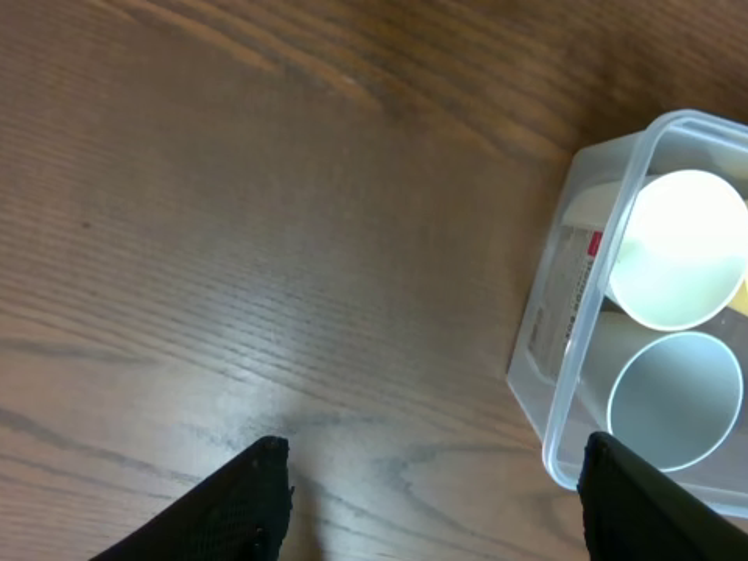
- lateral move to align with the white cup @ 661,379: 0.14 meters right
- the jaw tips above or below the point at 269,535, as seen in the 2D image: above
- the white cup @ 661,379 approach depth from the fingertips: 0.17 meters
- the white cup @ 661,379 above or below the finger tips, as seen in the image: above
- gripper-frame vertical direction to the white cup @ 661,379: down
